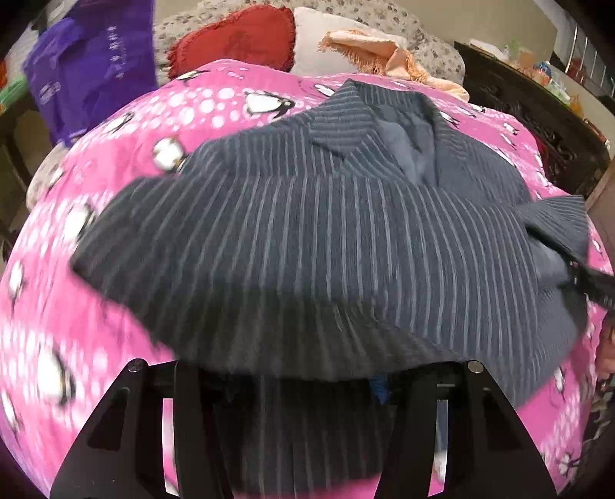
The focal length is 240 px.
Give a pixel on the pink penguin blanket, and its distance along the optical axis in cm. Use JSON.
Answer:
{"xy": [126, 153], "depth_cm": 17.4}

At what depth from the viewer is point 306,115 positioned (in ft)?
0.633

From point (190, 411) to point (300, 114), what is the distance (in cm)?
22.5

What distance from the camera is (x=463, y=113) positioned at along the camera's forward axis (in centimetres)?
31.1

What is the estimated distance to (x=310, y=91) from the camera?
0.246 metres

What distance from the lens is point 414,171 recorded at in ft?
0.611

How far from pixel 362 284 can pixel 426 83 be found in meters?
0.716

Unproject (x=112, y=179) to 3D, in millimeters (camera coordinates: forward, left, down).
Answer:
(162, 182, -68)

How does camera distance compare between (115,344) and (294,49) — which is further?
(294,49)

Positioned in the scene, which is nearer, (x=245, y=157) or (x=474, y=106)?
(x=245, y=157)

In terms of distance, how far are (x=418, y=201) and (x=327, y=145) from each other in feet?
0.313

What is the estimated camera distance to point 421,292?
0.107 metres

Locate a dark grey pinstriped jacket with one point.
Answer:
[327,245]

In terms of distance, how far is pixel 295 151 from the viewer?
17.8 centimetres

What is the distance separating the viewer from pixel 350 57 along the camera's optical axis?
50.5 centimetres

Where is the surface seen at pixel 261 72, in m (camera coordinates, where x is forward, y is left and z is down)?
(0.233, 0.054, -0.226)

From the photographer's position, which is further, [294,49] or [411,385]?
[294,49]

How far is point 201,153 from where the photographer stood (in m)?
0.147

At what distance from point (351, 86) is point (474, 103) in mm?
1121
